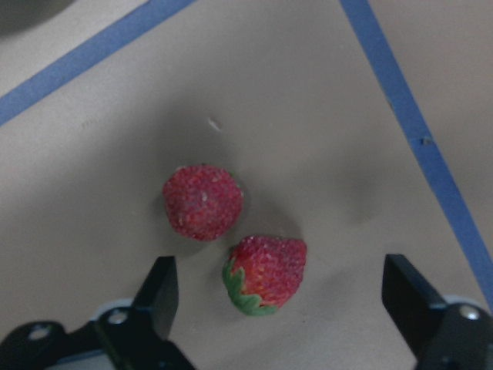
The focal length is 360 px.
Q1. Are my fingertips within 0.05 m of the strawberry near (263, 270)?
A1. yes

